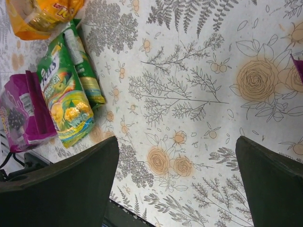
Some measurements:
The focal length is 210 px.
If you want to line up with the orange candy bag at (39, 16), is it a left or a right move?
Answer: Left!
What is the remaining forward travel for the fingers to reach the orange candy bag at (39, 16)? Report lengths in cm.
Answer: It's 25.2 centimetres.
